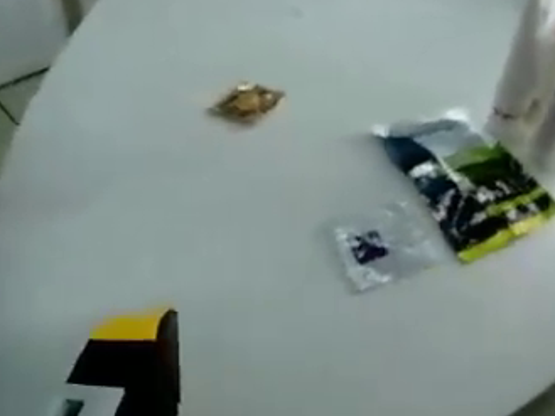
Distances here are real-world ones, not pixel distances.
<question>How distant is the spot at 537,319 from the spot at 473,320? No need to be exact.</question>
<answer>About 5 cm</answer>
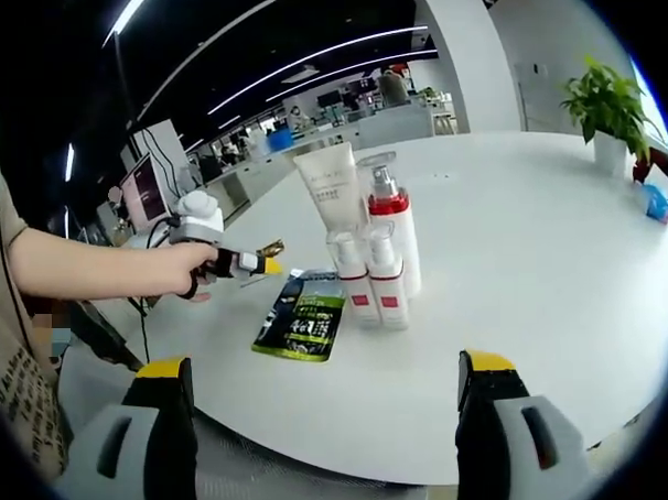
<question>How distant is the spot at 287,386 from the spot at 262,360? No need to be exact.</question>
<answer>About 5 cm</answer>
